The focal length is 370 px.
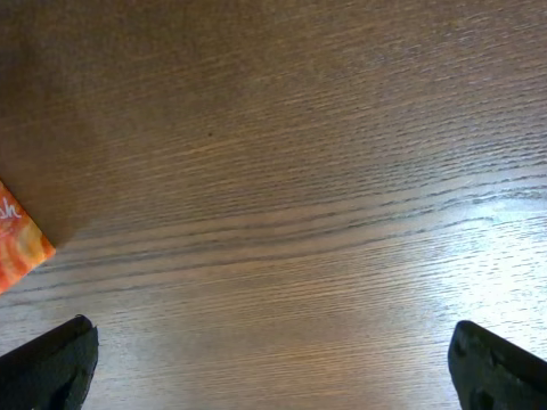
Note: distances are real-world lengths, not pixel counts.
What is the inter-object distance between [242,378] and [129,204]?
13.3 cm

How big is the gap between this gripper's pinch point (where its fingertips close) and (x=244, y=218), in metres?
0.11

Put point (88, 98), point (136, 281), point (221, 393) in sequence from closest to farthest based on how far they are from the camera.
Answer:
point (88, 98) < point (136, 281) < point (221, 393)

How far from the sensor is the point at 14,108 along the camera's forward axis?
0.18 metres

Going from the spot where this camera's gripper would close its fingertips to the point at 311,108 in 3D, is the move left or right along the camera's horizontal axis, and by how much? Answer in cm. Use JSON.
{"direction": "right", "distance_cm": 1.9}

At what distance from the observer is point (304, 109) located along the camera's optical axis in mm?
173

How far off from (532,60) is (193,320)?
21.8 cm

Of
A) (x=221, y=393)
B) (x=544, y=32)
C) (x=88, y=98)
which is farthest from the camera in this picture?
(x=221, y=393)

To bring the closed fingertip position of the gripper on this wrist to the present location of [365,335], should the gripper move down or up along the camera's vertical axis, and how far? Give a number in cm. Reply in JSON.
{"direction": "down", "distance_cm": 4.2}

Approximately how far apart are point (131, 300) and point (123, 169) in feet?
0.27

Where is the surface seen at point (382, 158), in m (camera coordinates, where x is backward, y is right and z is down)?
(-0.178, 0.053, -0.022)

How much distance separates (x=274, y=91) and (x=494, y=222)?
0.13m

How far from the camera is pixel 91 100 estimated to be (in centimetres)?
17.9

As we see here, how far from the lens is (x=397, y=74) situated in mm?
164

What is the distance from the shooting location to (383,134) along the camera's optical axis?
17.4 cm

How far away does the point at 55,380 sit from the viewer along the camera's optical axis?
0.08 metres

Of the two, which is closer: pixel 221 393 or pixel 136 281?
pixel 136 281

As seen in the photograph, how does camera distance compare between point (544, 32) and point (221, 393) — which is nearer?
point (544, 32)

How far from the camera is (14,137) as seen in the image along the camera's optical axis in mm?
189

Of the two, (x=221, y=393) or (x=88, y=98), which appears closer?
(x=88, y=98)

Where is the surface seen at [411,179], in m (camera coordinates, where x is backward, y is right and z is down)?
(-0.181, 0.068, -0.013)

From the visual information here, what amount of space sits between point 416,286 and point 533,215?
0.07 m

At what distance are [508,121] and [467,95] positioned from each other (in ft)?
0.08

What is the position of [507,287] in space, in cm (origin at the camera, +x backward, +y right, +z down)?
(-19.9, 12.7, 4.5)

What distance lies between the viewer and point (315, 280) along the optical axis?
207 millimetres

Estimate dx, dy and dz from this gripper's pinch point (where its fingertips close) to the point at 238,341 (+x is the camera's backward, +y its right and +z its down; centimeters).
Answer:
(-13.2, -2.1, 4.9)

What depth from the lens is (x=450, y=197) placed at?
0.18 m
